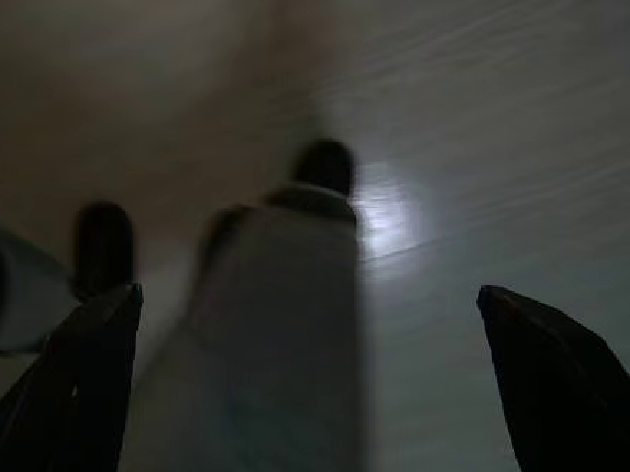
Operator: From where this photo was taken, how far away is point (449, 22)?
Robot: Its depth is about 57.3 centimeters.
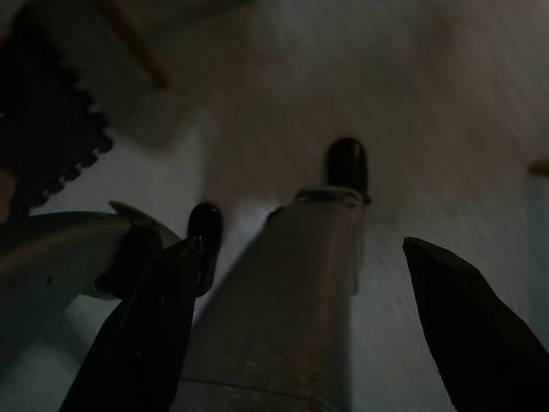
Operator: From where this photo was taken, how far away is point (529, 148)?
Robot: Its depth is about 52.0 centimeters.
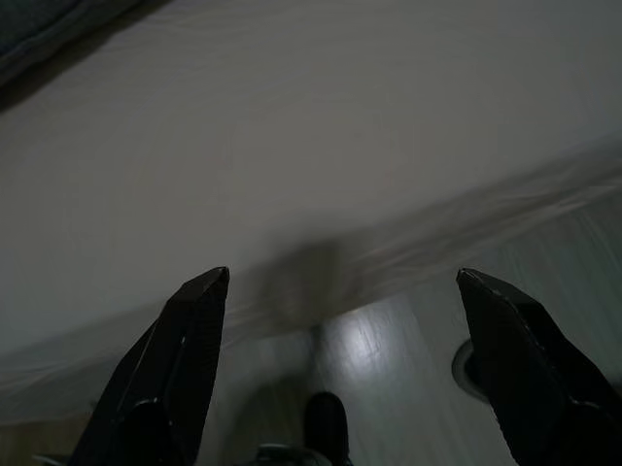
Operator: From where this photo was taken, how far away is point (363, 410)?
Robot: Its depth is about 62.8 centimeters.
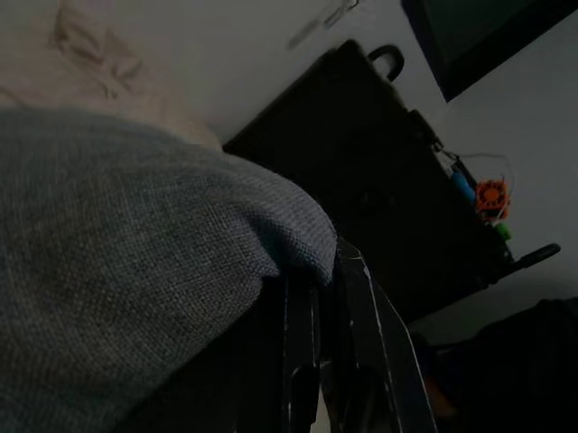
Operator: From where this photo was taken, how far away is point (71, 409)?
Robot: Its depth is about 6.4 centimeters.
